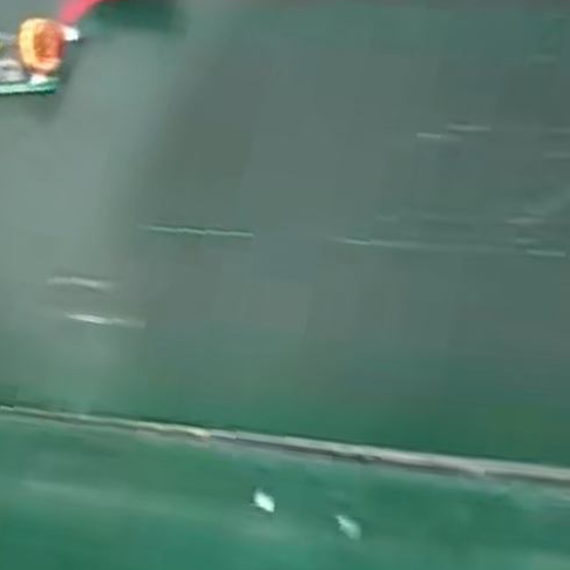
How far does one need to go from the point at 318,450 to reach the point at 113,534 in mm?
85

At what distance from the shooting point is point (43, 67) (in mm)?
642

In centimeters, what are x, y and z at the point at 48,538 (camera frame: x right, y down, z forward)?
(-8.9, 9.5, 35.6)

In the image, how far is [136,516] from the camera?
353mm

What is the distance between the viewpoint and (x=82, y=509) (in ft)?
1.177

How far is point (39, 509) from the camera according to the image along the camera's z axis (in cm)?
36.3

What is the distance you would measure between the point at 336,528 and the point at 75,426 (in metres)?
0.121

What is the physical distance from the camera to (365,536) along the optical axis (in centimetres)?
34.4

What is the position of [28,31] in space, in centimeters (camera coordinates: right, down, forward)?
(-18.1, -17.9, 62.9)

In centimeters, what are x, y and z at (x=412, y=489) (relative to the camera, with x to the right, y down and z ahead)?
(4.8, 7.6, 35.6)

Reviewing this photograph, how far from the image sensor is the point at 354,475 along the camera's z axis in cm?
36.3

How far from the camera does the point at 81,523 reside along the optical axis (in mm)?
357

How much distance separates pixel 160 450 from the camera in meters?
0.375

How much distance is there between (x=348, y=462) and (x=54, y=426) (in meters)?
0.126

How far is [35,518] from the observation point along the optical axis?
1.189 ft
